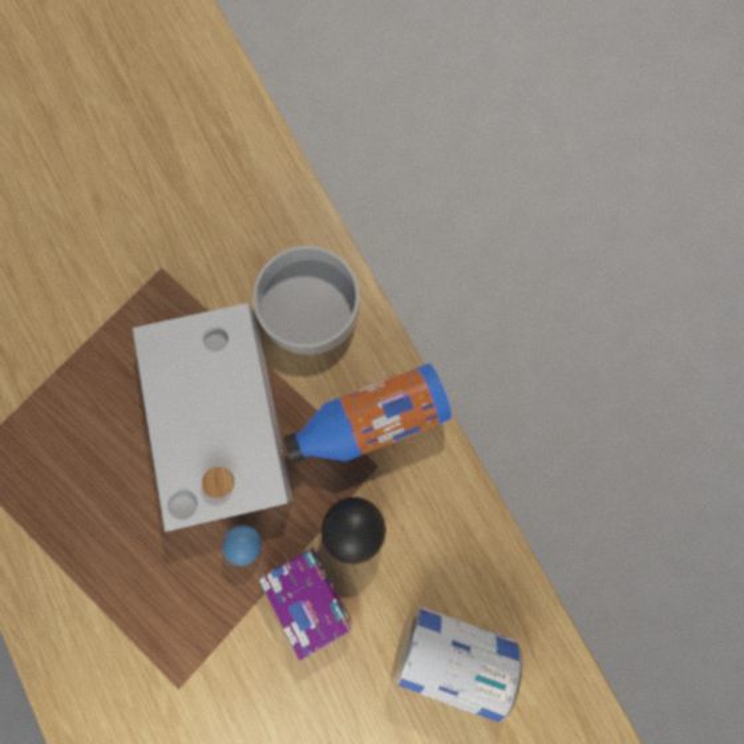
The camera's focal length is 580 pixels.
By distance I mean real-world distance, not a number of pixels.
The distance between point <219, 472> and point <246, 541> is 7.5 centimetres.
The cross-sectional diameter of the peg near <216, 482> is 3.1 centimetres.
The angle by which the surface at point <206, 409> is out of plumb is 90 degrees.
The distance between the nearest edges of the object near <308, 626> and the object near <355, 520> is 1.5 centimetres.
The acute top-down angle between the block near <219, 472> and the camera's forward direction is 14 degrees.
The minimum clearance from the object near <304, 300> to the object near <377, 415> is 6.0 centimetres.
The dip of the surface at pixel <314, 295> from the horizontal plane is 0 degrees.
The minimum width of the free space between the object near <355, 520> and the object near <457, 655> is 6.3 centimetres.
